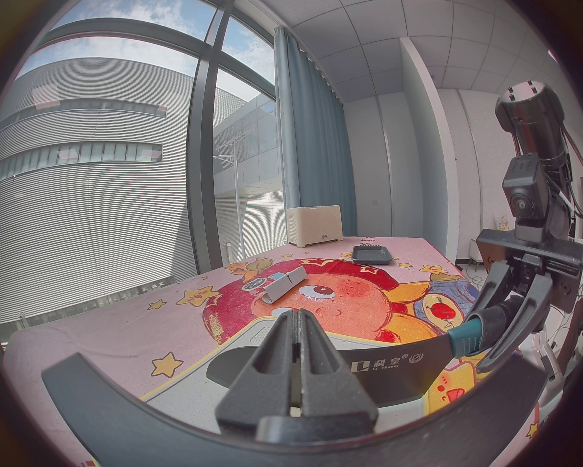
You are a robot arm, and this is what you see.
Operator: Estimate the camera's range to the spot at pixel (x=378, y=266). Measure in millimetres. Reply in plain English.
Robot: In camera coordinates, the spot at pixel (x=378, y=266) has a depth of 355 millimetres.
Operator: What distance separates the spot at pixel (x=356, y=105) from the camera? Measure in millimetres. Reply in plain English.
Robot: Relative to the camera, the spot at pixel (x=356, y=105) sits at a depth of 2335 millimetres.
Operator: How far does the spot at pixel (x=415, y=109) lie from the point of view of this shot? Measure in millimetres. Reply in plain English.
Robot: The distance between the camera and the spot at pixel (x=415, y=109) comes out to 1635 millimetres.
